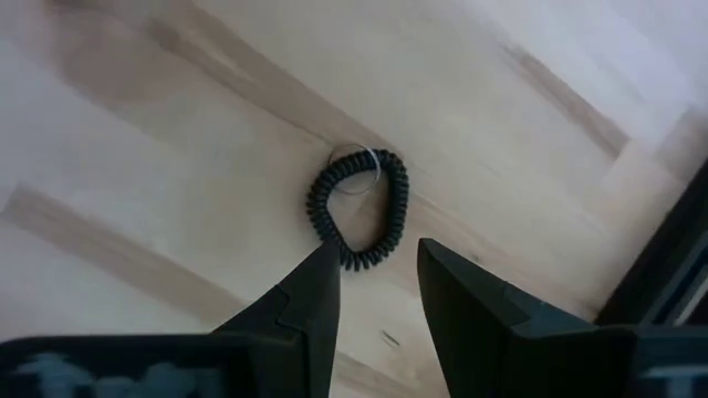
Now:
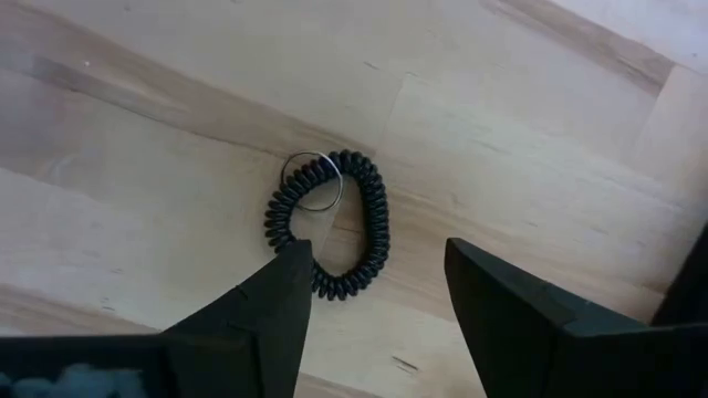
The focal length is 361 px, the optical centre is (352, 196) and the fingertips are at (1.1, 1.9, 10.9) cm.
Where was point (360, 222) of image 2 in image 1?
[382, 210]
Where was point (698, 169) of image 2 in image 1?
[632, 221]
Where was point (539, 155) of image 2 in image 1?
[522, 185]
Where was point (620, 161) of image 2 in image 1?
[578, 203]
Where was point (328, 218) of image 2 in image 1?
[356, 202]
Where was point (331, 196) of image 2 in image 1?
[365, 184]
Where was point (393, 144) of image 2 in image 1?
[418, 154]
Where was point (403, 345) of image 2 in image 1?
[392, 321]
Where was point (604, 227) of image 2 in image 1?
[560, 251]
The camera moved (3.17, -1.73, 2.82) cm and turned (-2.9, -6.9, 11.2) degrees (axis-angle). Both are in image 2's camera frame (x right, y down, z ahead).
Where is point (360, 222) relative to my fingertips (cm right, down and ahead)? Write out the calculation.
In image 1: (382, 210)
Lens distortion: small
Corrected for the turn = (382, 210) rotated by (2.9, 6.9, -11.2) degrees = (427, 181)
Parallax in x = 427 - 360 = 67 px
Pixels from centre = 427 - 352 = 75 px
Depth = (focal length × move right - pixels from centre × move ahead) / parallax = (361 × 3.17 - 75 × 2.82) / 67 = (1144.37 - 211.5) / 67 = 932.87 / 67 = 13.9 cm
Right of the camera = (x - centre x) × depth / focal length = (360 - 352) × 13.9 / 361 = 0.3 cm
Down from the camera = (y - centre y) × depth / focal length = (222 - 196) × 13.9 / 361 = 1.0 cm
Offset = (right, down, depth) - fingertips = (0.3, 1.0, 13.9) - (1.1, 1.9, 10.9) = (-0.8, -0.9, 3.0) cm
Between the fingers? no
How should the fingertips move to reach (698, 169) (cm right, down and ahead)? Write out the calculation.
In image 1: (632, 221)
Lens distortion: small
Corrected for the turn = (632, 221) rotated by (2.9, 6.9, -11.2) degrees = (707, 139)
Parallax in y = 139 - 169 = -30 px
Pixels from centre = 139 - 196 = -57 px
Depth = (focal length × move down - pixels from centre × move ahead) / parallax = (361 × (-1.73) - (-57) × 2.82) / (-30) = (-624.53 - (-160.74)) / (-30) = -463.79 / (-30) = 15.5 cm
Right of the camera ≈ 15.1 cm
Down from the camera ≈ -1.2 cm
Offset = (right, down, depth) - fingertips = (15.1, -1.2, 15.5) - (1.1, 1.9, 10.9) = (14.0, -3.1, 4.6) cm
Between the fingers? no
